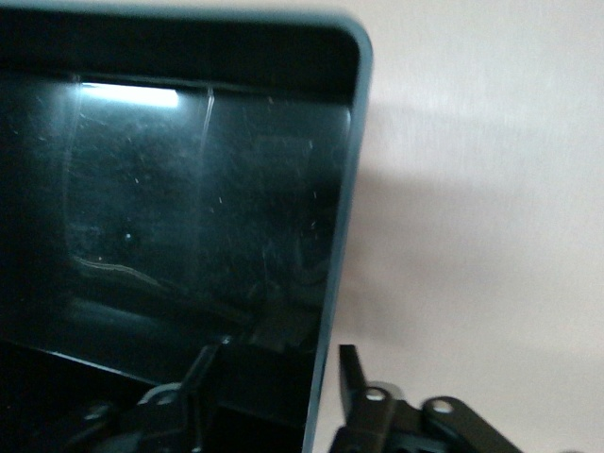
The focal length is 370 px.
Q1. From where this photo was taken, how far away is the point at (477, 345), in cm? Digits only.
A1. 21.8

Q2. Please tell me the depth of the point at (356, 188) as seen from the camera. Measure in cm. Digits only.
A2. 21.8

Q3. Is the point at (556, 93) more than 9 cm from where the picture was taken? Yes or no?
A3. Yes

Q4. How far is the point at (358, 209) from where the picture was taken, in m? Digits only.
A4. 0.220

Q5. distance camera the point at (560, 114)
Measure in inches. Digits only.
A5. 7.3

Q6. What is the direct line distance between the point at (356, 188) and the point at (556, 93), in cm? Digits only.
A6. 11.3

